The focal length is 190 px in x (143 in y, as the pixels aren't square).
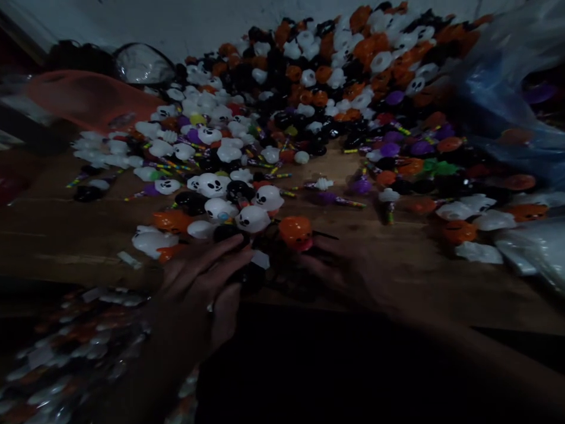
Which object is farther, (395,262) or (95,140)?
(95,140)

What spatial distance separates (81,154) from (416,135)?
2.423 feet

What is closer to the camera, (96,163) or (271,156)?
(271,156)

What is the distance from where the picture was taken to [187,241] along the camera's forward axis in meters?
0.231

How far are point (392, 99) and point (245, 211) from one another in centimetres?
44.4

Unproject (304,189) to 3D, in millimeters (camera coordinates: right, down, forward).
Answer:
(42, -55, 352)

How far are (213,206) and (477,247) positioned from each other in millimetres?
365

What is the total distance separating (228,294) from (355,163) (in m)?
0.379

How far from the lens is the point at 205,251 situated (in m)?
0.160

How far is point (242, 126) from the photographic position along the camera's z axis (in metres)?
0.375

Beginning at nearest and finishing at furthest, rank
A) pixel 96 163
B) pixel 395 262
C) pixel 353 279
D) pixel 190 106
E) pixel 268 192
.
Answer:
pixel 353 279, pixel 268 192, pixel 395 262, pixel 190 106, pixel 96 163

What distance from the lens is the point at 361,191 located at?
327 mm

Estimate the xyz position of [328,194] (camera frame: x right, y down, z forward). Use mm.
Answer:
(79, -40, 320)

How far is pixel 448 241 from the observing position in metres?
0.284

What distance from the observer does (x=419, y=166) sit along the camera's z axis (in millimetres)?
336

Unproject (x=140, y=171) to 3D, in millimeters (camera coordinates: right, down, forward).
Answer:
(-288, -110, 376)

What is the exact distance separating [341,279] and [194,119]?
45.7 cm

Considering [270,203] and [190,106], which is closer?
[270,203]

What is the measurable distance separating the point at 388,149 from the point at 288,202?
0.227 m

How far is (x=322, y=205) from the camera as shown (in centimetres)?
33.5

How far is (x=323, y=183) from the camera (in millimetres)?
336

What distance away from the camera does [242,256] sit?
15.6 centimetres

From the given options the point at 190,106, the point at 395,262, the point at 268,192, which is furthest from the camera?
the point at 190,106
